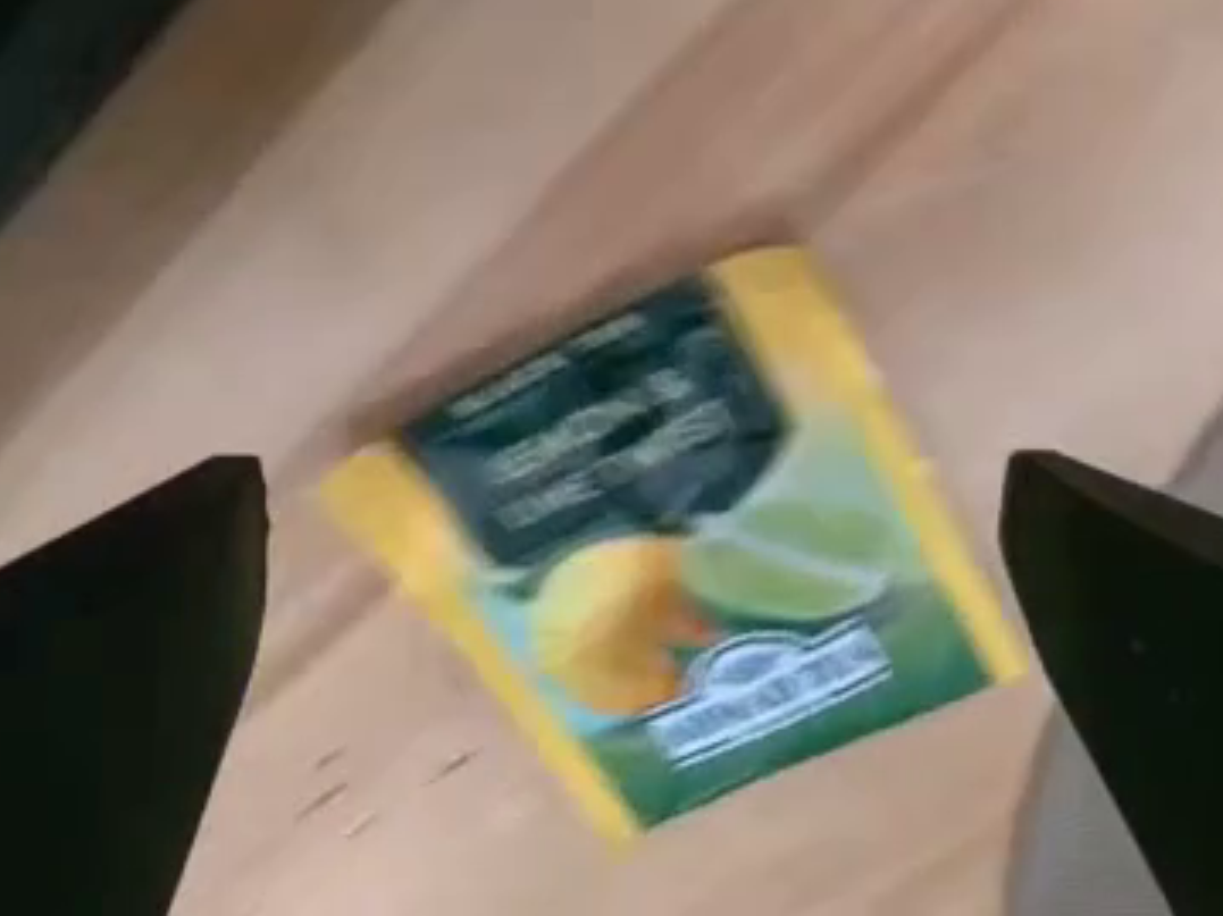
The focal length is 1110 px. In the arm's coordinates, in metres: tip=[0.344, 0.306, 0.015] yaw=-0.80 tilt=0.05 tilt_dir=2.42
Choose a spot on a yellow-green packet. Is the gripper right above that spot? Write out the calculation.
Yellow-green packet: pixel (655, 522)
Going straight down, the gripper lands at: (641, 405)
Offset right in the picture ≈ 0.002 m
Offset up in the picture ≈ -0.016 m
Picture right, in the arm's axes = (cos(yaw), sin(yaw)) = (cos(-0.80), sin(-0.80)) = (0.697, -0.717)
Picture up, in the arm's axes = (-sin(yaw), cos(yaw)) = (0.717, 0.697)
Move = offset right × picture right + offset up × picture up = 0.002 × (0.697, -0.717) + (-0.016) × (0.717, 0.697) = (-0.010, -0.013) m
New position = tip + move = (0.344, 0.306) + (-0.010, -0.013) = (0.334, 0.293) m
Length of the move = √((-0.010)² + (-0.013)²) = 0.016 m
Lined up (within 0.02 m)? 0.016 < 0.02, so yes
